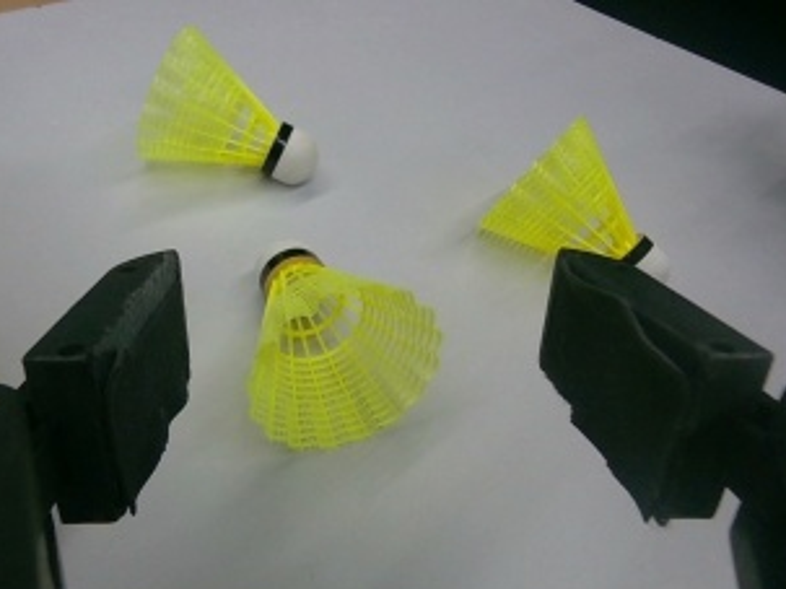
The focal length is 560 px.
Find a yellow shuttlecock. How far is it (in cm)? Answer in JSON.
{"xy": [343, 369], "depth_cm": 20.8}
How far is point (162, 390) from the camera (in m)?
0.092
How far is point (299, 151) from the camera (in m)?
0.266
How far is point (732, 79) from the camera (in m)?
0.450
